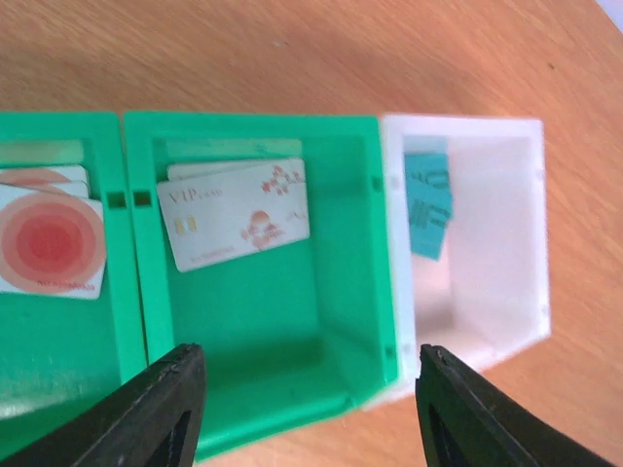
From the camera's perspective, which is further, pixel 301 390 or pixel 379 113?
pixel 379 113

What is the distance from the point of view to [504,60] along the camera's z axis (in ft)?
1.098

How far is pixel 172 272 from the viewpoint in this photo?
22.9 cm

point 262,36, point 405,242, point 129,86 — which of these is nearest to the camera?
point 405,242

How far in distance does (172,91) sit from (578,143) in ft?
1.250

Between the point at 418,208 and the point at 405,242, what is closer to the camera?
the point at 405,242

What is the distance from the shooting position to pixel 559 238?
0.368 meters

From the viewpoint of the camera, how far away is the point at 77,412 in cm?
21.3

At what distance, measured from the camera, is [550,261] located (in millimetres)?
363

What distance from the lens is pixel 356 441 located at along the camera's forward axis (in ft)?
0.935

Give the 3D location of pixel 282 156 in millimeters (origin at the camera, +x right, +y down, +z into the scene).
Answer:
(-16, -48, 244)

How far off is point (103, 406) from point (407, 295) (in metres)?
0.163

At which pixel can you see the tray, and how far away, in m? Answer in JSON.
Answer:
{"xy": [141, 243], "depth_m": 0.152}

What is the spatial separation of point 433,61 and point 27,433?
1.202 feet

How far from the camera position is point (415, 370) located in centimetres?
20.5

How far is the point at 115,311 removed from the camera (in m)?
0.150

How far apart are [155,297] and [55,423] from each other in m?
0.125

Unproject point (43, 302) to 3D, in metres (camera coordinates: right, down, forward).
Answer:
(-0.144, 0.039, 0.205)
